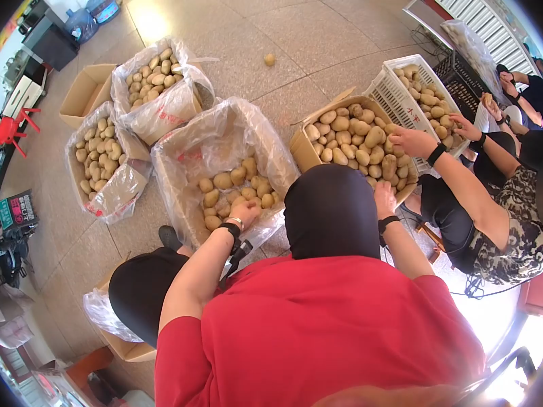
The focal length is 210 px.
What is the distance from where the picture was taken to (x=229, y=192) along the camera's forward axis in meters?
0.760

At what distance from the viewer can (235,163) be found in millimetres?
741

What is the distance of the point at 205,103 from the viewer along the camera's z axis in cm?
86.0

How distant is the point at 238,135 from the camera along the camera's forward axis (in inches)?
27.44

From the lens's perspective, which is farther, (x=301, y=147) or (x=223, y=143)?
(x=223, y=143)

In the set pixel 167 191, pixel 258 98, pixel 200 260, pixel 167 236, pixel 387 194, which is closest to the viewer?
pixel 200 260

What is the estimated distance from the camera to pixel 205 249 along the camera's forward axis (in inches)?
15.28

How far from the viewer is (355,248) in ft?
1.096

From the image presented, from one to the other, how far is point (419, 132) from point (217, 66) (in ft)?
3.034

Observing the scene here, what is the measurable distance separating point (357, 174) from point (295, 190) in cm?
11.4

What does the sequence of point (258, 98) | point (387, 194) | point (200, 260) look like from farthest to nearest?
1. point (258, 98)
2. point (387, 194)
3. point (200, 260)

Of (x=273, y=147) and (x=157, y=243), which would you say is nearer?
(x=273, y=147)

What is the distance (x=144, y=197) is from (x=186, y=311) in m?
0.708

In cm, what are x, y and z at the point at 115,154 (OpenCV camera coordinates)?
(-61.6, -19.6, 63.3)

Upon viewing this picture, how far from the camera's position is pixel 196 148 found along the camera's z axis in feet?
2.409

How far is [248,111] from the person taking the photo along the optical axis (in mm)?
610

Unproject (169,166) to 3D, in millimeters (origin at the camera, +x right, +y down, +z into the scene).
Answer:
(-322, -117, 594)

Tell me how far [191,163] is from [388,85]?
85.4 centimetres

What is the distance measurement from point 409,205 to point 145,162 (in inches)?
43.80

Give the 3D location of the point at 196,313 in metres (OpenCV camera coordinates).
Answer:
(-0.112, 0.164, 0.265)

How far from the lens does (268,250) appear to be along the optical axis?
30.95 inches

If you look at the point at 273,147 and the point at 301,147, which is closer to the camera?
the point at 273,147

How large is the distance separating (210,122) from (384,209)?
1.943ft
